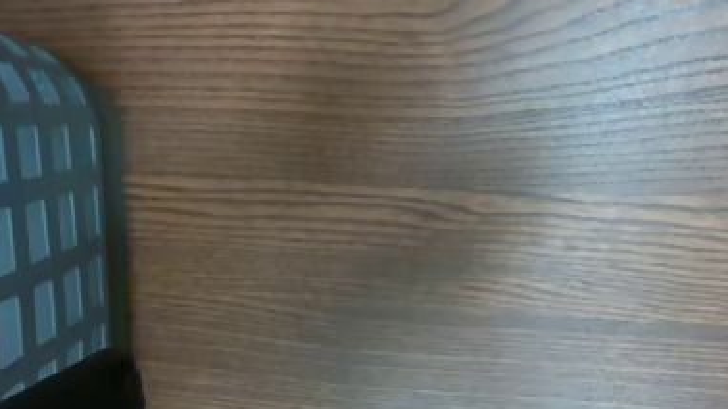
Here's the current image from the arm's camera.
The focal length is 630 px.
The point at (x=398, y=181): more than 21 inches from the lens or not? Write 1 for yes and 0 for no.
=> 0
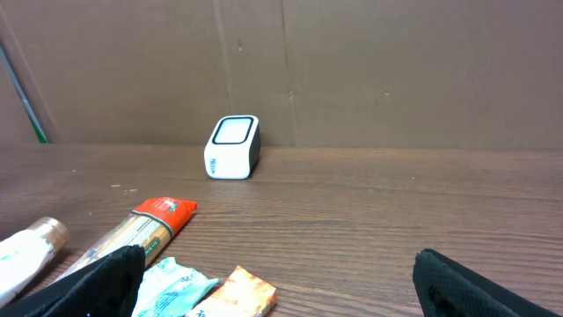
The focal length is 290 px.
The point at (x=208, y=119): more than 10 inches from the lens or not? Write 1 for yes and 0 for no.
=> 1
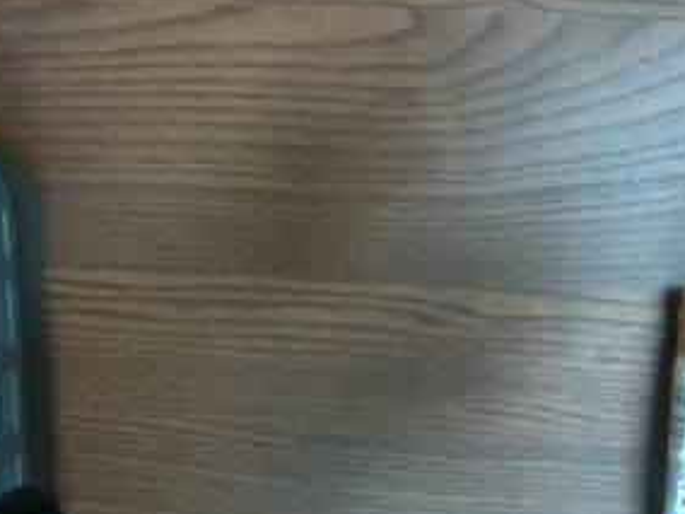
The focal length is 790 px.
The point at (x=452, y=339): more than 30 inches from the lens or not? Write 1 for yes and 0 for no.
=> 0
